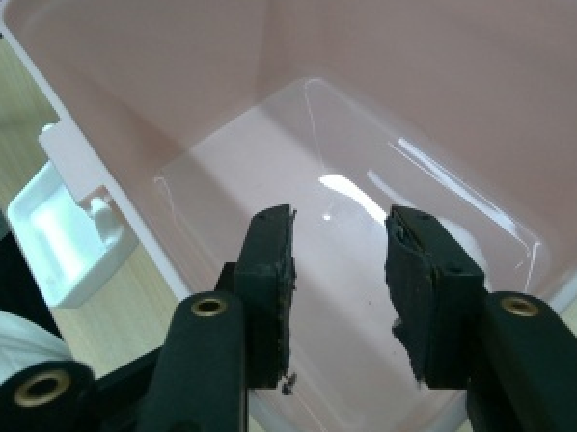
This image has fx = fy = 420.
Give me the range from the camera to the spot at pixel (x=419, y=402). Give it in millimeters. 186 mm.
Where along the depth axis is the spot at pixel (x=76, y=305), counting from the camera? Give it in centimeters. 12.2 cm.
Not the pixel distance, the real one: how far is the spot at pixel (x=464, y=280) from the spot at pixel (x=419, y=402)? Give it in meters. 0.140 m.
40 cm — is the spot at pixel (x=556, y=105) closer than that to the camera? Yes.
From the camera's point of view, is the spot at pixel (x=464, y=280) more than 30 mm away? Yes.
